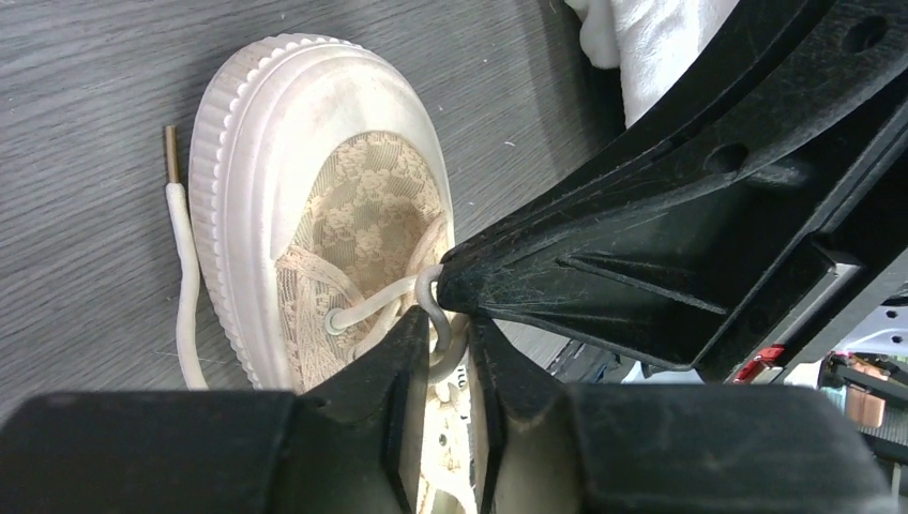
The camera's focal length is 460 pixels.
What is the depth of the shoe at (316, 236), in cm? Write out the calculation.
Actual size ≈ 9.9 cm
Opposite edges: (178, 246), (452, 227)
Apparent size = sqrt((452 - 178)^2 + (246 - 227)^2) = 275 px
Depth = focal length * actual size / apparent size = 460 * 9.9 / 275 = 16.6 cm
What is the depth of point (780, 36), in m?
0.11
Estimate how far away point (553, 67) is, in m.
0.30
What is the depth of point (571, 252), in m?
0.12
